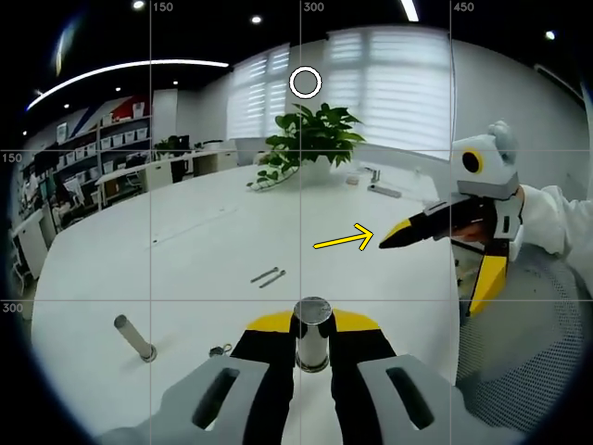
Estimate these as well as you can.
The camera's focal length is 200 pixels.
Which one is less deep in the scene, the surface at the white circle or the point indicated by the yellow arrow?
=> The point indicated by the yellow arrow
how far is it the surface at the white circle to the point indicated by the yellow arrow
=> 111.3 inches
